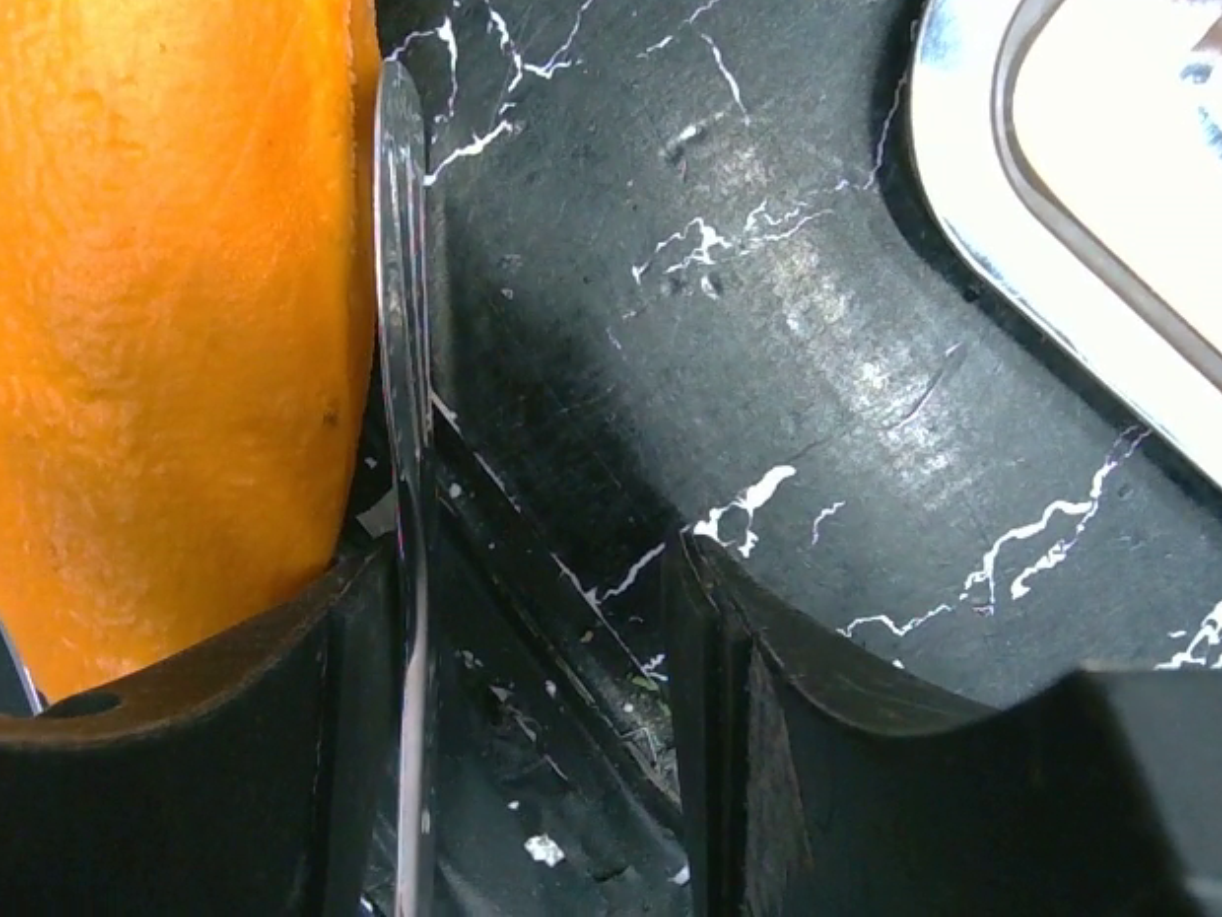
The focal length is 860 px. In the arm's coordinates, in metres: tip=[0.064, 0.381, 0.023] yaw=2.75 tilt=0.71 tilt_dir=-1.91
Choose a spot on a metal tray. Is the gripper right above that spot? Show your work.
Metal tray: at (1165, 113)
Where the gripper would land: (540, 539)
Gap right in the picture ≈ 0.104 m
Gap up in the picture ≈ 0.073 m
Picture right, in the arm's axes = (cos(yaw), sin(yaw)) = (cos(2.75), sin(2.75)) = (-0.924, 0.382)
Picture up, in the arm's axes = (-sin(yaw), cos(yaw)) = (-0.382, -0.924)
Move = gap right × picture right + gap up × picture up = 0.104 × (-0.924, 0.382) + 0.073 × (-0.382, -0.924) = (-0.124, -0.028) m
Target = tip + move = (0.064, 0.381) + (-0.124, -0.028) = (-0.060, 0.353) m
Length of the move = √((-0.124)² + (-0.028)²) = 0.127 m
Lined up (within 0.02 m)? 0.127 ≥ 0.02, so no
